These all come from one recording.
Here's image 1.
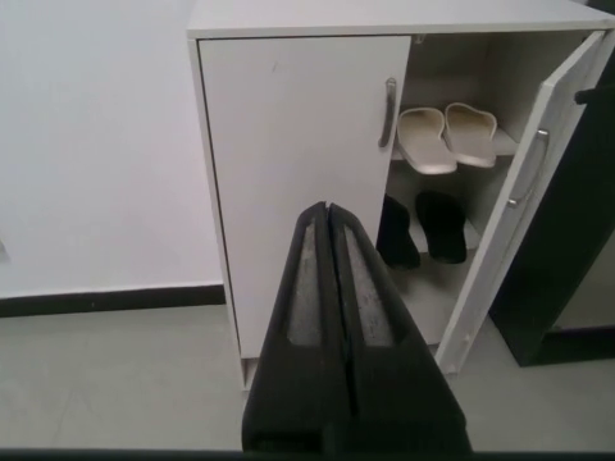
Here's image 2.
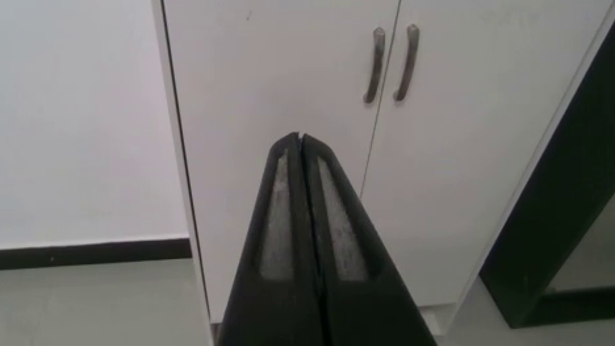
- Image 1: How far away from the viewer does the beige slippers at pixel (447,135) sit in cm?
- It's about 66 centimetres away.
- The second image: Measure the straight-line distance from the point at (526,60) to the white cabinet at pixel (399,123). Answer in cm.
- Around 16 centimetres, point to point.
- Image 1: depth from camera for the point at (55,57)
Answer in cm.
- Around 68 centimetres.
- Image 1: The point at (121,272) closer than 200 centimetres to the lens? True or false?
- true
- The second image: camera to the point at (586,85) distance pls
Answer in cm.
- I'd estimate 72 centimetres.
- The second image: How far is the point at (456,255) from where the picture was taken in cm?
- Estimated at 75 centimetres.
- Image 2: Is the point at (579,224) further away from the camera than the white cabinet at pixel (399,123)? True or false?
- true
